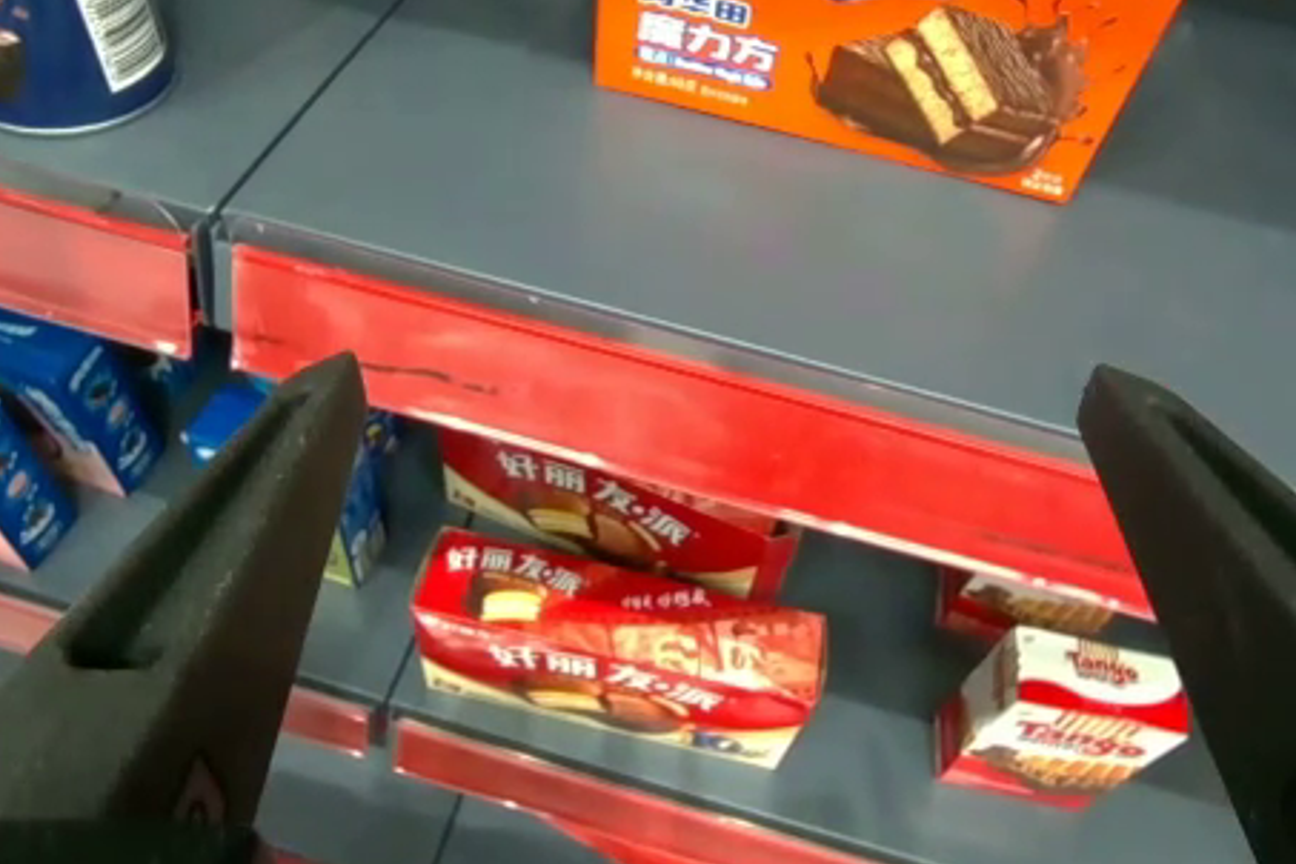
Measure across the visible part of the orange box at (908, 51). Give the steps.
Real size ≈ 17.6 cm
Edges: (596, 51), (1151, 51)
Size in the image = 1151 − 596 = 555 px
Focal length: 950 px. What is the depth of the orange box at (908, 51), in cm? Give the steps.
Depth = focal length × real size / size in the image = 950 × 17.6 / 555 = 30.1 cm
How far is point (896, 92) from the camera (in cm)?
31.2
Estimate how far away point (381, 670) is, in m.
0.625
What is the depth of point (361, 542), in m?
0.638
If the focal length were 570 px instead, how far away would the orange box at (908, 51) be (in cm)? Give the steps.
Depth = focal length × real size / size in the image = 570 × 17.6 / 555 = 18.1 cm
